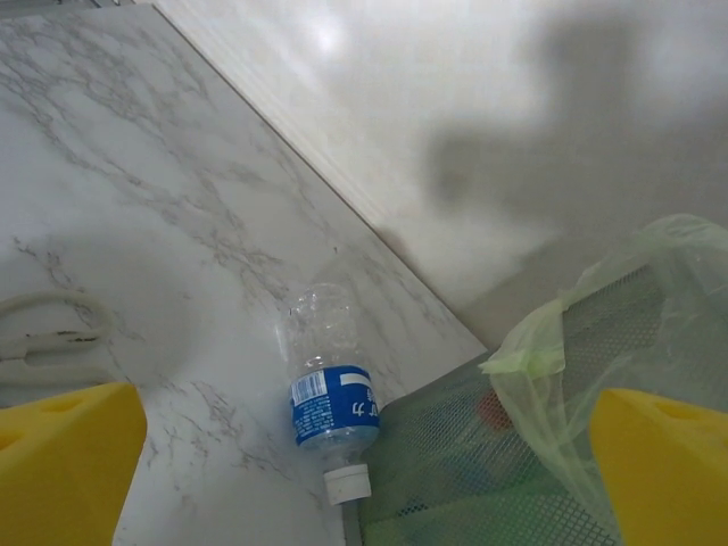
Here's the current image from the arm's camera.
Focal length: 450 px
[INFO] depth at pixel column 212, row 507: 271 mm.
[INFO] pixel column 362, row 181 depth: 566 mm.
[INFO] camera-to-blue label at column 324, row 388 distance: 318 mm.
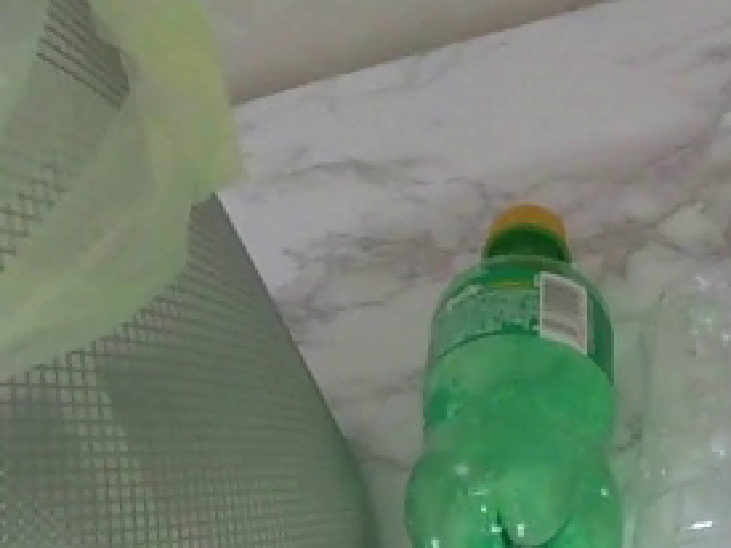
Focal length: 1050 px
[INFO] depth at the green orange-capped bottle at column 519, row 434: 293 mm.
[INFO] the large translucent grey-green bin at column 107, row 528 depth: 225 mm.
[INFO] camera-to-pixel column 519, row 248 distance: 371 mm.
